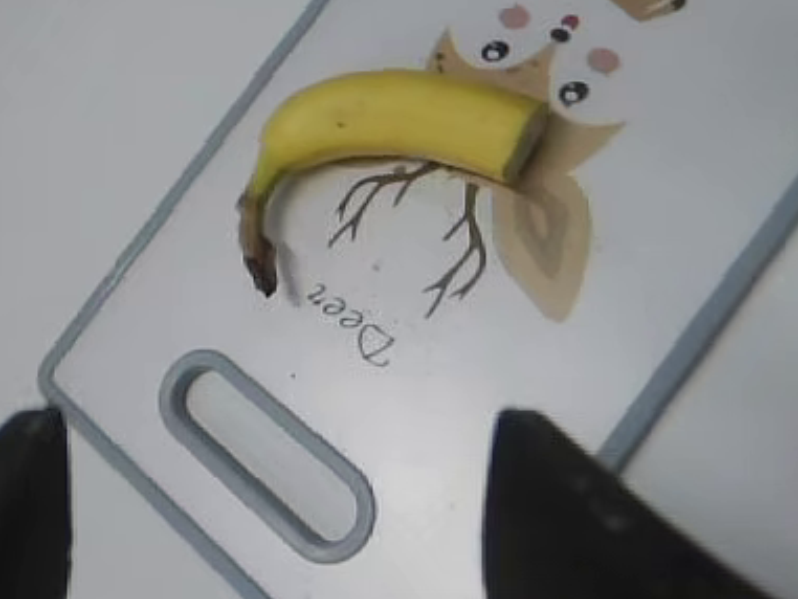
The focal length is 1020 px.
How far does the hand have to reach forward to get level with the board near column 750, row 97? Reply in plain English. The approach-axis offset between the TCP and the board near column 750, row 97 is 0.280 m.
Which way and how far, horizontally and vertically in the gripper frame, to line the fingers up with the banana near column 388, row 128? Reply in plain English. The alignment correction needed for the banana near column 388, row 128 in gripper coordinates is 0.050 m right and 0.042 m down.
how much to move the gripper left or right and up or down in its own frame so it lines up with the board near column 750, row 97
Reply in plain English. Aligning the claw with the board near column 750, row 97 in the gripper frame takes 0.183 m right and 0.025 m down.
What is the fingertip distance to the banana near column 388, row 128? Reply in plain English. The gap from the gripper tips to the banana near column 388, row 128 is around 0.303 m.
